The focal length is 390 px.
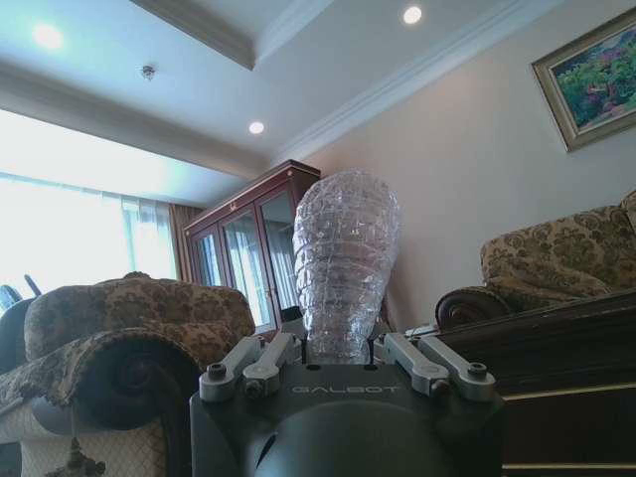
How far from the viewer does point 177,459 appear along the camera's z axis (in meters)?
0.860

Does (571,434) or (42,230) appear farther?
(42,230)

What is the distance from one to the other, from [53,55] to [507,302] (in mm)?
2789

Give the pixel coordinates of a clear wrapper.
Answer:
[343, 260]

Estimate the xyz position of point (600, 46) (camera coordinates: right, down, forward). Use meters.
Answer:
(1.672, -1.140, 2.222)

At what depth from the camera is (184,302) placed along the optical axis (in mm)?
1699

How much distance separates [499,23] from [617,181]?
1311 millimetres

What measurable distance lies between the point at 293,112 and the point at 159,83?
1091 mm

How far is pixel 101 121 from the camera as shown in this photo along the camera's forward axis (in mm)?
2726

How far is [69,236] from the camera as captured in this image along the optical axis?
126.83 inches

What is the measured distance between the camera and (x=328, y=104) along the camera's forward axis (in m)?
3.265

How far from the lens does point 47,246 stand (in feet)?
10.064

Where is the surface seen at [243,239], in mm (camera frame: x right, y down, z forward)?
(-602, -22, 3436)

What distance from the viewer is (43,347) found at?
1.222 m

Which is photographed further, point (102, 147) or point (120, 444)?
point (102, 147)

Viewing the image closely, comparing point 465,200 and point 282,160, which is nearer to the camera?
point 465,200

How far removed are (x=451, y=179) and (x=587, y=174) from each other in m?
0.794

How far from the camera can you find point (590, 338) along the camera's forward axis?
0.480m
